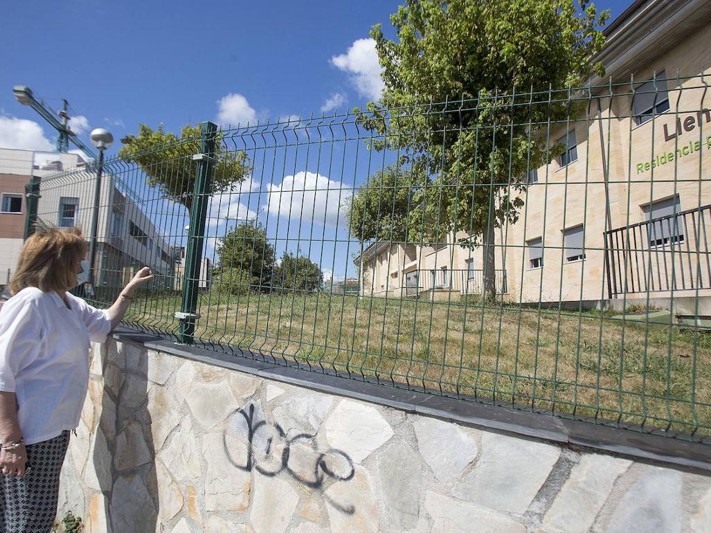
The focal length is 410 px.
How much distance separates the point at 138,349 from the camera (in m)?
2.99

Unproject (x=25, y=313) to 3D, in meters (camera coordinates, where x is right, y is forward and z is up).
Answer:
(-1.64, 2.13, -0.23)

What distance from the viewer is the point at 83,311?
2.69 meters

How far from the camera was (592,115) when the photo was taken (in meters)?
2.33

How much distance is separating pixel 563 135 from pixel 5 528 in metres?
13.6

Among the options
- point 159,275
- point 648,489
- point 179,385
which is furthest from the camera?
point 159,275

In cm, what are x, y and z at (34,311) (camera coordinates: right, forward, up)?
(-163, 217, -23)

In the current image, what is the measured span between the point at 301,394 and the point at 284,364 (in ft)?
1.17

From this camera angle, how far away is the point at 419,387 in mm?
2176

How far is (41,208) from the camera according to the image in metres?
5.37

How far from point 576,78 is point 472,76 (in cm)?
220

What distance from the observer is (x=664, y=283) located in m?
7.60

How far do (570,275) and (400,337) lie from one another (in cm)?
1001

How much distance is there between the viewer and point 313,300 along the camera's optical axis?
103 inches

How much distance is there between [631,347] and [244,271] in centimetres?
378

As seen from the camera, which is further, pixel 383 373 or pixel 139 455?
pixel 139 455

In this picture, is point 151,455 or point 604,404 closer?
point 604,404

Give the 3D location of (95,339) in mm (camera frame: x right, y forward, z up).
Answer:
(-1705, 2792, -482)

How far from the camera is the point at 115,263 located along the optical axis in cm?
376

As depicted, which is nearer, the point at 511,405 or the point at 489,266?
the point at 511,405

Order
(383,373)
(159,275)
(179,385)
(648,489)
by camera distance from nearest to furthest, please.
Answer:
(648,489), (383,373), (179,385), (159,275)

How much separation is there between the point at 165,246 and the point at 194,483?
5.59 ft

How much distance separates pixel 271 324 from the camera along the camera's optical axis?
10.9 feet
